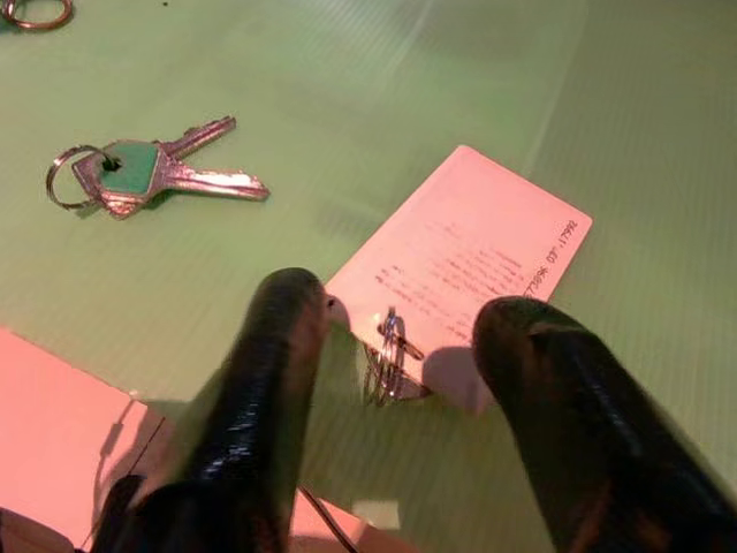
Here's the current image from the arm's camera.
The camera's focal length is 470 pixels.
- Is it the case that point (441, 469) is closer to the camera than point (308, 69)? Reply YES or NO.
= YES
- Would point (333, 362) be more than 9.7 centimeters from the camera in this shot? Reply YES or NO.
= YES
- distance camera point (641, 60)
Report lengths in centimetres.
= 19.8
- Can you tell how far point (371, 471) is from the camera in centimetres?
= 11.6
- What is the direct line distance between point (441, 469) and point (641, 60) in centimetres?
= 18.9
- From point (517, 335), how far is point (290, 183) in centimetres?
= 9.6
